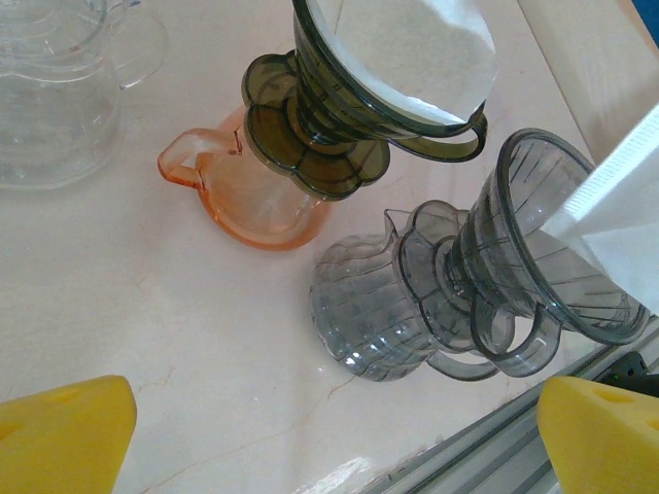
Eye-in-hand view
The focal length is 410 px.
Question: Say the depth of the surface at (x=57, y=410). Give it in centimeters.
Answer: approx. 7.4 centimeters

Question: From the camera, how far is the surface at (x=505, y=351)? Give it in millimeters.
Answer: approx. 176 millimeters

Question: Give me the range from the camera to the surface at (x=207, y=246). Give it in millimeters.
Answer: approx. 269 millimeters

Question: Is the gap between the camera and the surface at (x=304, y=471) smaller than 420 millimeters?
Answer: yes

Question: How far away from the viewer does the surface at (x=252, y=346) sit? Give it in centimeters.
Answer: approx. 26.2 centimeters

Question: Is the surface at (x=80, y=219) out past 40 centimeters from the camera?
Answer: no

